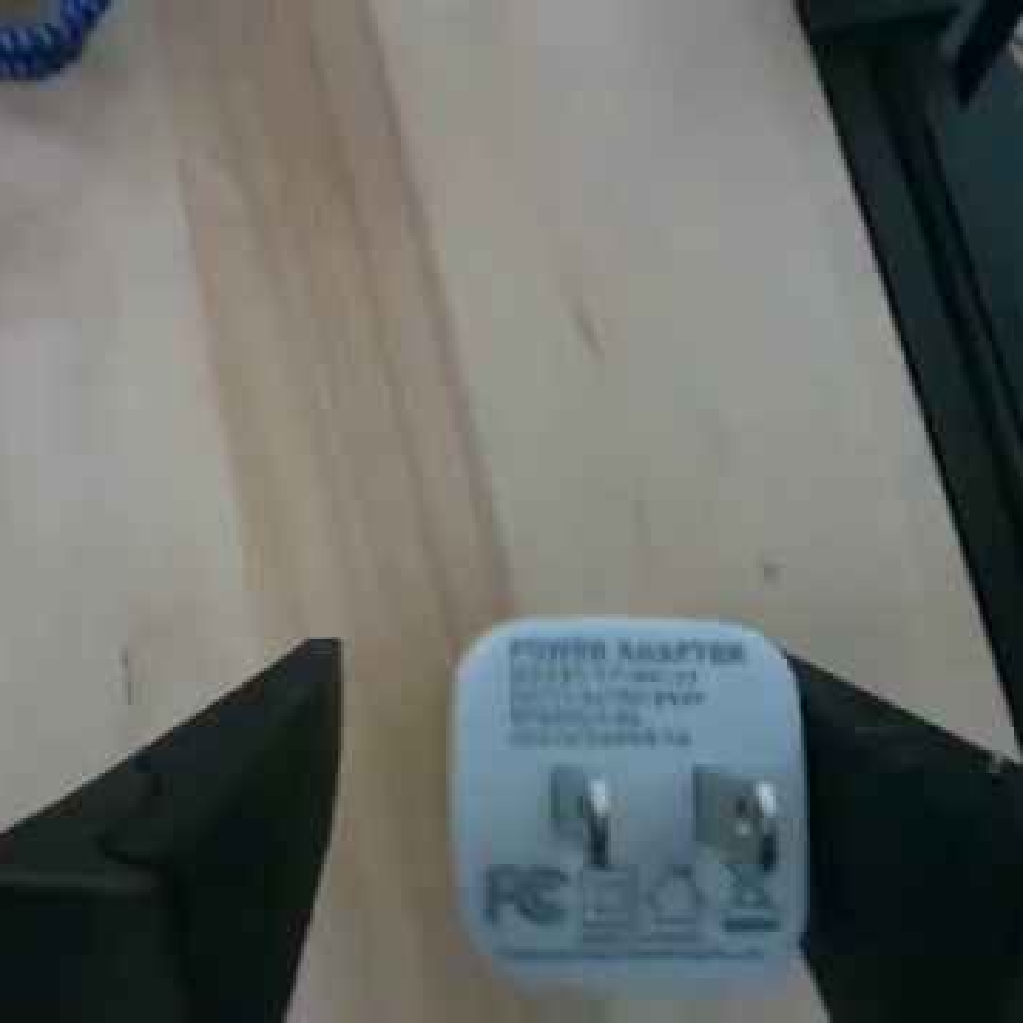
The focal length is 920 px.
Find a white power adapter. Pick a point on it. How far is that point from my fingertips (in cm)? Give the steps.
Where the fingertips would meet: pixel (539, 681), depth ≈ 11.0 cm
White power adapter: pixel (623, 805), depth ≈ 9.2 cm
Forward = object depth − fingertip depth = 9.2 − 11.0 = -1.8 cm
Right of the fingertips ≈ 0.7 cm
Down from the fingertips ≈ 0.9 cm
Distance = √(forward² + right² + down²) = √((-1.8)² + 0.7² + 0.9²) = 2.1 cm
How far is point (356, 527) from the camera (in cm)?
13.5
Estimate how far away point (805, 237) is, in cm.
14.7
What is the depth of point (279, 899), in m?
0.081
